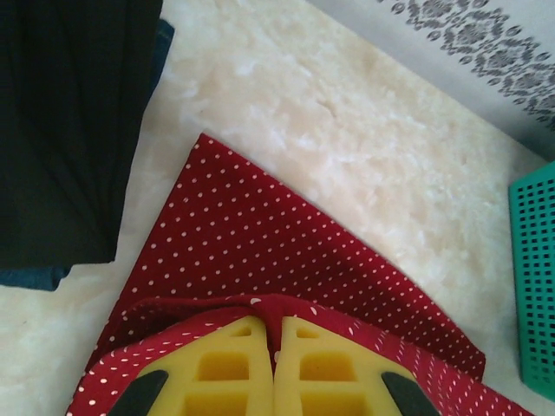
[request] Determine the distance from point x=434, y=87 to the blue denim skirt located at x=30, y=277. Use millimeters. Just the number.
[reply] 489
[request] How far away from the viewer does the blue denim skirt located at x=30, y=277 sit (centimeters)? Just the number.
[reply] 19.9
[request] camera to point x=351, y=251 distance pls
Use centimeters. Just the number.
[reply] 33.4
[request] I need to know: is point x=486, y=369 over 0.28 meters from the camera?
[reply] yep
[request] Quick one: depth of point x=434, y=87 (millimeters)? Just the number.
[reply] 456
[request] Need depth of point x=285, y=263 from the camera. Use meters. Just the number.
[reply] 0.303
